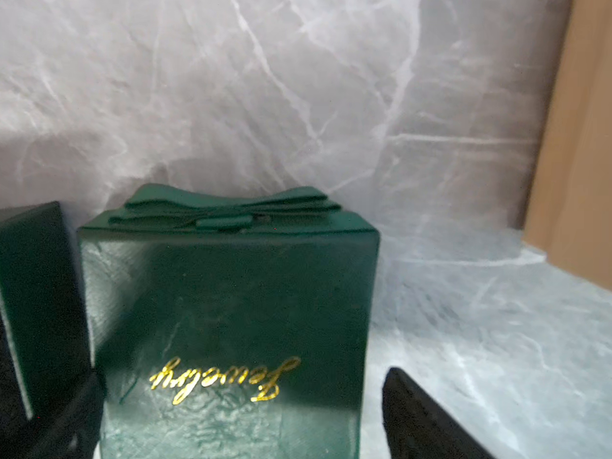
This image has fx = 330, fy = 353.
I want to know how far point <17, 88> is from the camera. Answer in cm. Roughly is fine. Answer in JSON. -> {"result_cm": 8}
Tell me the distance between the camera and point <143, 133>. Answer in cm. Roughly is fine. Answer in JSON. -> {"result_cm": 9}
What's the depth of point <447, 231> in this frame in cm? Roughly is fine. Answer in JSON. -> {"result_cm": 12}
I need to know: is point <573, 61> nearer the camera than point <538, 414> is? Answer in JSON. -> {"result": true}
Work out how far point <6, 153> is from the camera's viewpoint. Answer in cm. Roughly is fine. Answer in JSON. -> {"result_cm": 9}
